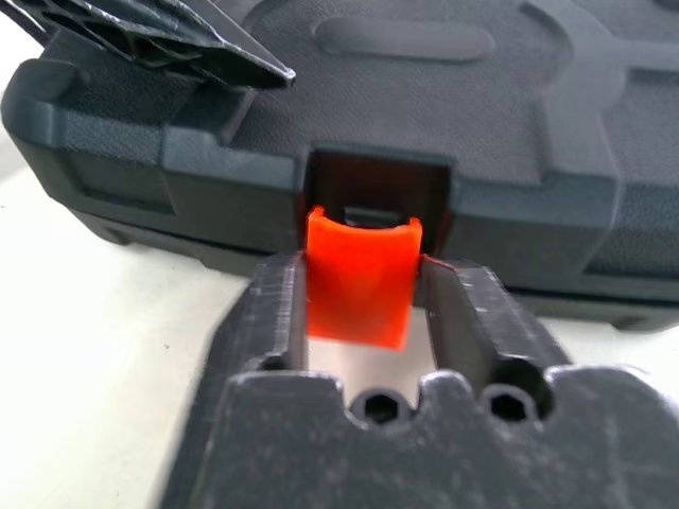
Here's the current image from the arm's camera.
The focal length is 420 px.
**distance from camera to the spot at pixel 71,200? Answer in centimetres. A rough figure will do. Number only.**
14

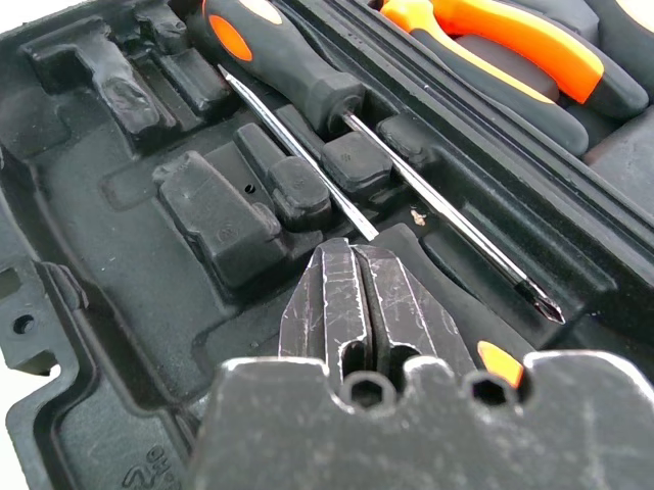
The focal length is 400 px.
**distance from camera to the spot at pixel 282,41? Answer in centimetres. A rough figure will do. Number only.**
15

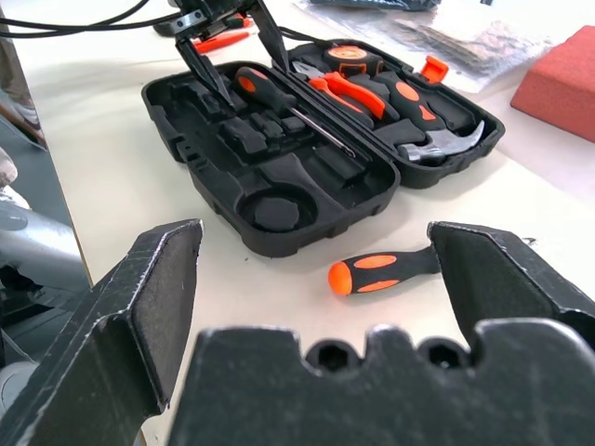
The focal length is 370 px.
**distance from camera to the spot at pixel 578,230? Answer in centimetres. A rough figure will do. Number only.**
31

